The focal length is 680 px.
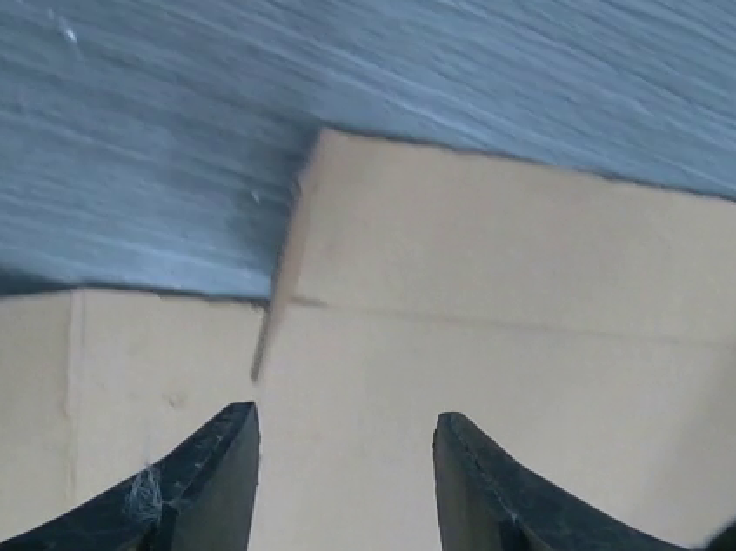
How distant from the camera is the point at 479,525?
0.093 m

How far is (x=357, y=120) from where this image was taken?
213 millimetres

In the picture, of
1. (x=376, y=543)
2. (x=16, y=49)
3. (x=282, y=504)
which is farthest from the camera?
(x=376, y=543)

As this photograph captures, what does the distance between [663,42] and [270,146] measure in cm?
13.3

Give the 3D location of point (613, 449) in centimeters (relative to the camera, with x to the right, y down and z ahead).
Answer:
(10.9, 7.7, 29.9)

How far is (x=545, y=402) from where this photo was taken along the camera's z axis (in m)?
0.278

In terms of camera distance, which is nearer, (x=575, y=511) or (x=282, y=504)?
(x=575, y=511)

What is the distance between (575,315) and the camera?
0.264m

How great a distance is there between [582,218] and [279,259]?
0.109 m

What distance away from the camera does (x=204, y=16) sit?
19.0 cm

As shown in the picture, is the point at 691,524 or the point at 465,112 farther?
the point at 691,524

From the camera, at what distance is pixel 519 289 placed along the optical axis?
252 mm

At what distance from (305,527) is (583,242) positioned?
15.6cm

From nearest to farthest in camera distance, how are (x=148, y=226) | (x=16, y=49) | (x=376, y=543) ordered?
(x=16, y=49)
(x=148, y=226)
(x=376, y=543)

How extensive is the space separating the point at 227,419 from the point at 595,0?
17.3 centimetres

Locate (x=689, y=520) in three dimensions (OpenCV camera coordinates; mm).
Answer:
(161, 123, 334)

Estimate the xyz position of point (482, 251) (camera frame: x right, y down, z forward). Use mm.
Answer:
(40, -8, 242)

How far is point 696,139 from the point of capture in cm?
24.8

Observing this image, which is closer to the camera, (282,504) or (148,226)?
(148,226)

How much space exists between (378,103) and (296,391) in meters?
0.104

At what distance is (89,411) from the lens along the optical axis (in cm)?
22.5

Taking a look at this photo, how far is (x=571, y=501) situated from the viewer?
9.2 centimetres

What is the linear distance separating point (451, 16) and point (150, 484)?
165mm
